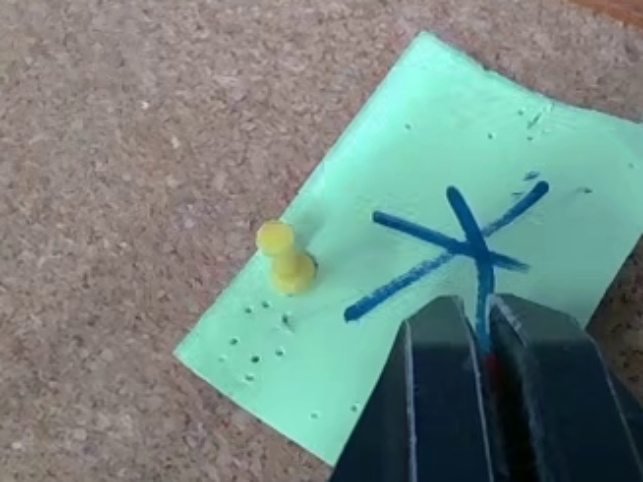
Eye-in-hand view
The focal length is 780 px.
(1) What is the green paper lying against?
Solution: A brown cork surface
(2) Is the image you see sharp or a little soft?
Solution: A little soft
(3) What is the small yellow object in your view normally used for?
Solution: Pinning paper to a board
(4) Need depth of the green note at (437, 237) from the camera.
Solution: 124 mm
